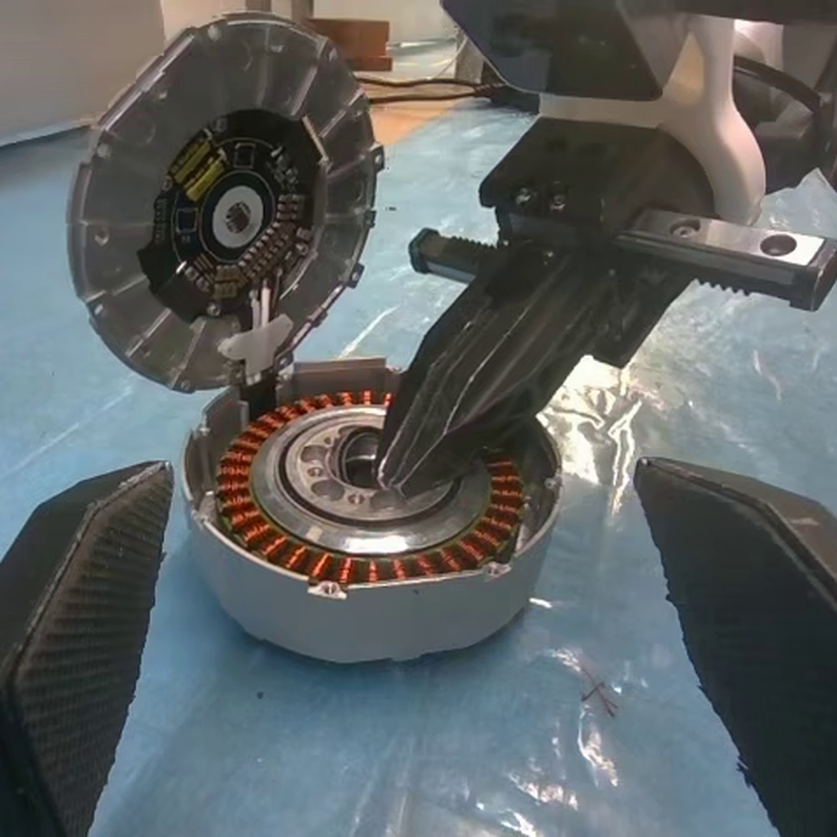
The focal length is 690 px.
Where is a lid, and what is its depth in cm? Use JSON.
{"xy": [220, 213], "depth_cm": 15.3}
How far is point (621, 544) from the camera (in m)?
0.205
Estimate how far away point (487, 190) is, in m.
0.168
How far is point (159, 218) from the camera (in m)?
0.141
